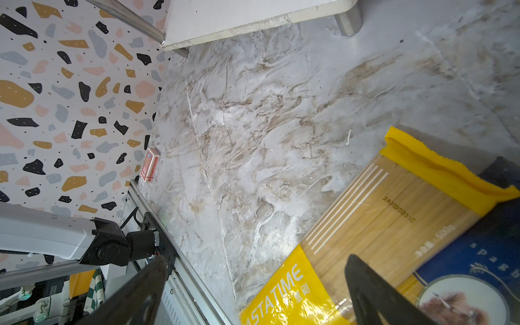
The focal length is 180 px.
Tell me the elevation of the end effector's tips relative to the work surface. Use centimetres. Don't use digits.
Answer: Fifteen centimetres.
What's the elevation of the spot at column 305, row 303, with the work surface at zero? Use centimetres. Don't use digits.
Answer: Three centimetres.
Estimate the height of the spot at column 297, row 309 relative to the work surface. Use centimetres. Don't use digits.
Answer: Three centimetres.
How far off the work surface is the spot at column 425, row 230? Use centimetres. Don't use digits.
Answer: Three centimetres.
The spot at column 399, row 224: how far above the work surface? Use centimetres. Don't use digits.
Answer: Three centimetres.
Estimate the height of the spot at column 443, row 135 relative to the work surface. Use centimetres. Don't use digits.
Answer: Zero centimetres.
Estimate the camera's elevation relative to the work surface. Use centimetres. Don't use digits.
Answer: Twenty-three centimetres.
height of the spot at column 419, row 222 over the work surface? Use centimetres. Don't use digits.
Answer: Three centimetres.
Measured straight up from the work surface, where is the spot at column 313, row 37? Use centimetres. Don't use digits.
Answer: Zero centimetres.
